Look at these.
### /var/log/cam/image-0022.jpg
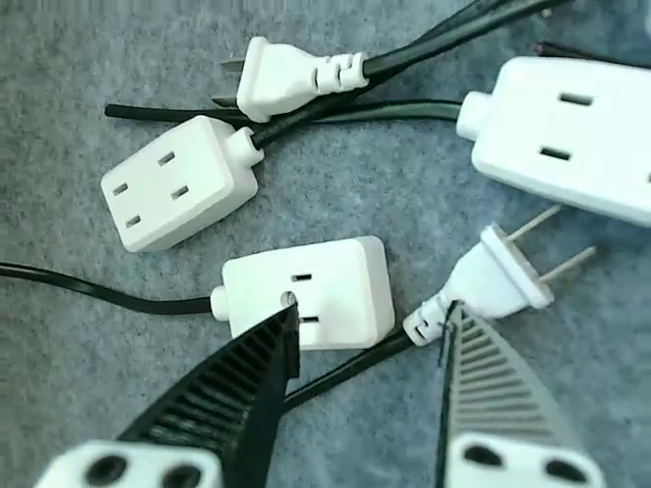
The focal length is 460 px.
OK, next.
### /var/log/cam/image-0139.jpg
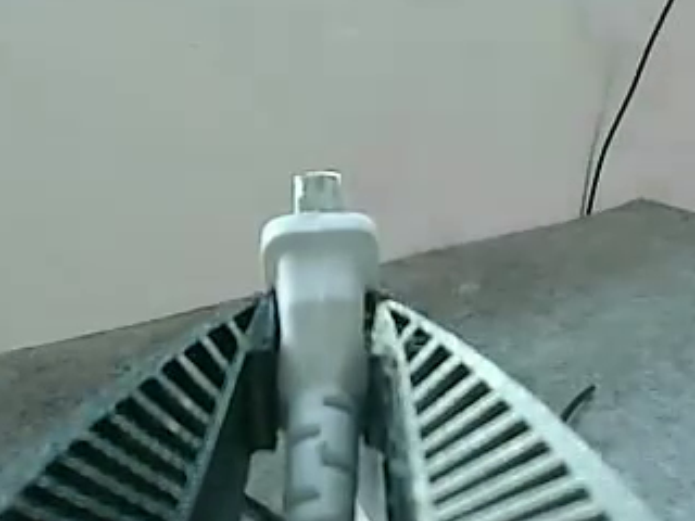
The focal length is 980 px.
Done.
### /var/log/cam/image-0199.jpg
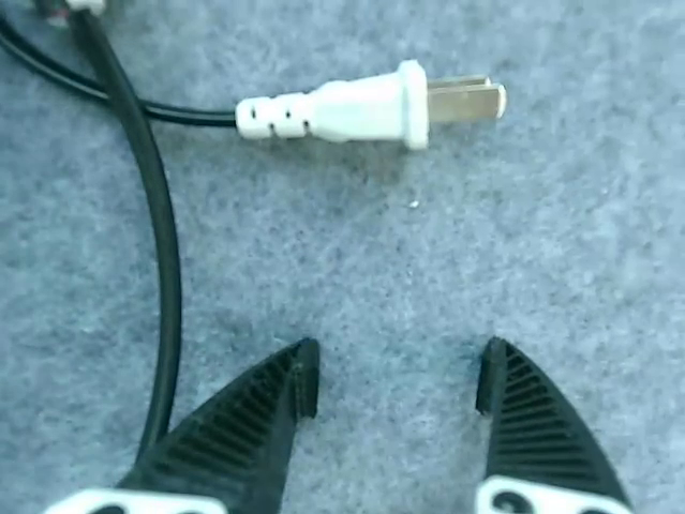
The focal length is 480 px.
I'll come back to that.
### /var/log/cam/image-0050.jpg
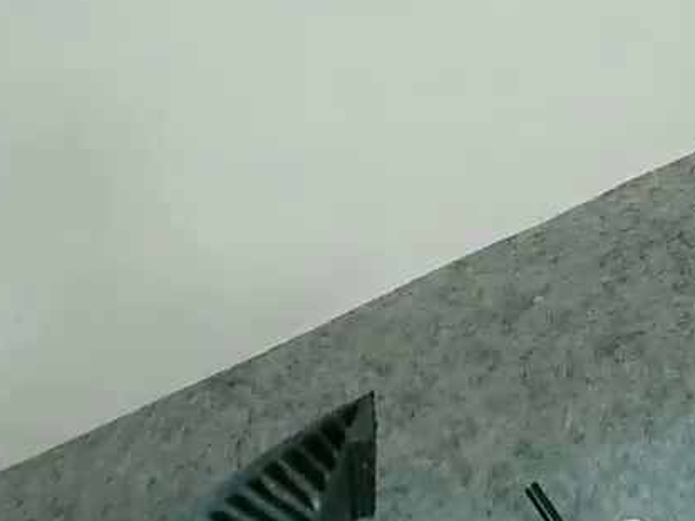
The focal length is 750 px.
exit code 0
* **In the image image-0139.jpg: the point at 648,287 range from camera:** 726 mm
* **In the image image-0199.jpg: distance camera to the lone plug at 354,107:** 112 mm
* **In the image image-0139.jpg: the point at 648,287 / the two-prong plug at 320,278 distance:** 633 mm
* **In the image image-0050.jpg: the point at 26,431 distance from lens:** 346 mm
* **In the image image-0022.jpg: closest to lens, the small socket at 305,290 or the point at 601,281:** The point at 601,281
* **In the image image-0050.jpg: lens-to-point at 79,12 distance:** 235 mm
